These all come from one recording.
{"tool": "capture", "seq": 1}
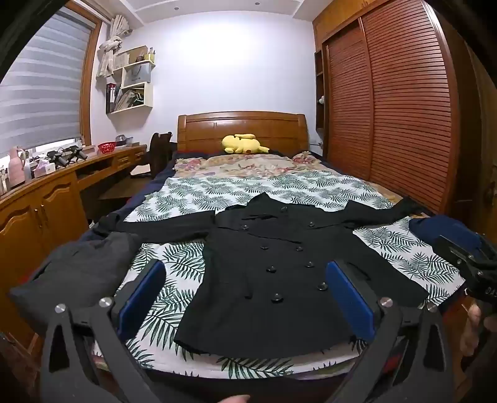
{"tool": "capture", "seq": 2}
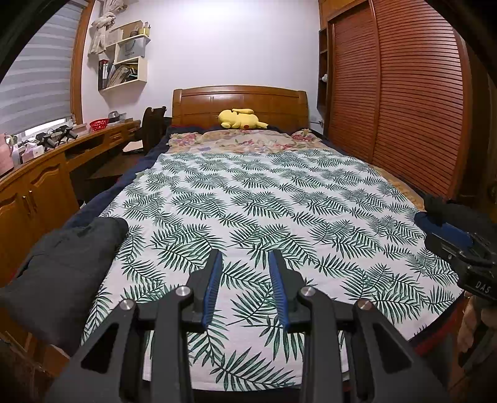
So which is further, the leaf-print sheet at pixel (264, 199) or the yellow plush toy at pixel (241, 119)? yellow plush toy
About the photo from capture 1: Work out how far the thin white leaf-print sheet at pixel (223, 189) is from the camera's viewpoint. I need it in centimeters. 103.5
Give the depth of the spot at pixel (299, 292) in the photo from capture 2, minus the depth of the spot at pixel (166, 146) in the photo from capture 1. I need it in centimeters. -149.7
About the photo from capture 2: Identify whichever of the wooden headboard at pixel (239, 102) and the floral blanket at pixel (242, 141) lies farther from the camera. wooden headboard
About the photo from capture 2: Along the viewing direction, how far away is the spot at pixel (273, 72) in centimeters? 173.5
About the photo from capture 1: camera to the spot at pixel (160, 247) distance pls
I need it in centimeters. 52.0
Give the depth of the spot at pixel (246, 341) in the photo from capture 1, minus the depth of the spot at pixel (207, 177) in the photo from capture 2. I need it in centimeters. -57.7
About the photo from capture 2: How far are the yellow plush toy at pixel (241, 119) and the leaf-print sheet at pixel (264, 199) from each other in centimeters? 129.8
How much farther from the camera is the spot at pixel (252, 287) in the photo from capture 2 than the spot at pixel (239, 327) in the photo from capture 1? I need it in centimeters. 6.9
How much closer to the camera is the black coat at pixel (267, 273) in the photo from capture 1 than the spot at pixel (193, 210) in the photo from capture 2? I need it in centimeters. 15.7
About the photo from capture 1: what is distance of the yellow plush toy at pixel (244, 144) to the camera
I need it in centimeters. 183.0
